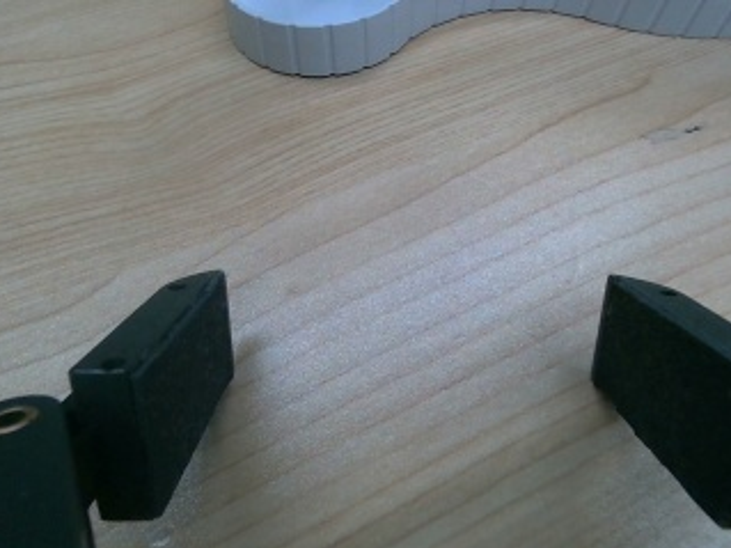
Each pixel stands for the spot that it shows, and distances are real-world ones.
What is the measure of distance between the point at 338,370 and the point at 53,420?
0.192 ft

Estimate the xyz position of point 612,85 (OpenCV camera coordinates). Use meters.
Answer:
(0.073, -0.055, 0.145)

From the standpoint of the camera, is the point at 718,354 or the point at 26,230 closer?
the point at 718,354

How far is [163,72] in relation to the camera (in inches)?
5.80

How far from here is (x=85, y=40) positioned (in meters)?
0.154

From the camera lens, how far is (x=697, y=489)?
6.8cm

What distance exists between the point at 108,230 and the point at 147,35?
0.073m

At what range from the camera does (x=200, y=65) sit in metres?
0.149

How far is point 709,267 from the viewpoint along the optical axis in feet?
0.381

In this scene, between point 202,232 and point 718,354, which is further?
point 202,232

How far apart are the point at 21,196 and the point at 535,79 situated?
0.473 ft

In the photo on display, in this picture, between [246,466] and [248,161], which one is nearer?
[246,466]

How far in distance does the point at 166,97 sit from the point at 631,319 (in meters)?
0.131

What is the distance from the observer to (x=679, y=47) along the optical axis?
154mm

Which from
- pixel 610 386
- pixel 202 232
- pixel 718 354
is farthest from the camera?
pixel 202 232

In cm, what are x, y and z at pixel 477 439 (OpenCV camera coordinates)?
(2.2, 3.3, 9.8)

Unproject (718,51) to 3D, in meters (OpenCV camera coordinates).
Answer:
(0.109, -0.069, 0.153)

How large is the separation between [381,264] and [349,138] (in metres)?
0.040

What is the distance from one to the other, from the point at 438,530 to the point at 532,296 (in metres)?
0.053

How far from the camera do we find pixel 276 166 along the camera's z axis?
130 mm

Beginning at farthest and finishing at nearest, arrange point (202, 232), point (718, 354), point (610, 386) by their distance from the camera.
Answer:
point (202, 232), point (610, 386), point (718, 354)

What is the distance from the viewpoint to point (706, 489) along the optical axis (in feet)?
0.218

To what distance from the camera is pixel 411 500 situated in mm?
93
